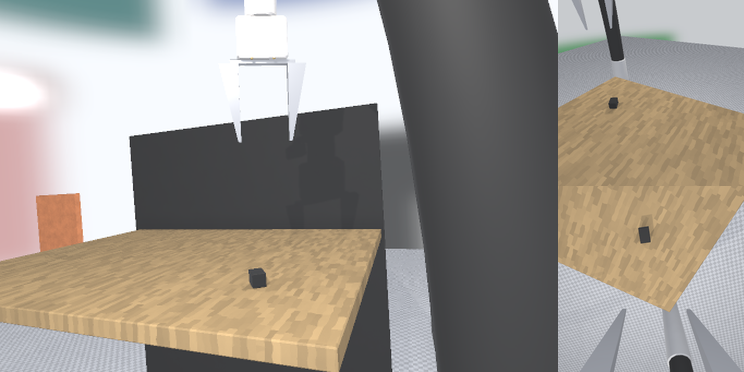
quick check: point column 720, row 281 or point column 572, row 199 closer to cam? Point column 572, row 199
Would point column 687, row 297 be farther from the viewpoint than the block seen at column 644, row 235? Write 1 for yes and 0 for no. 1
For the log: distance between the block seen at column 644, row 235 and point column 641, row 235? About 1cm
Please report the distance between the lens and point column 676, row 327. About 66cm
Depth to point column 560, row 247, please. About 42cm
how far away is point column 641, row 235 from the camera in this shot About 38cm
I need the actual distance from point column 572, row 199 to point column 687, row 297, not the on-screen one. About 136cm
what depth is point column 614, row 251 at About 43cm
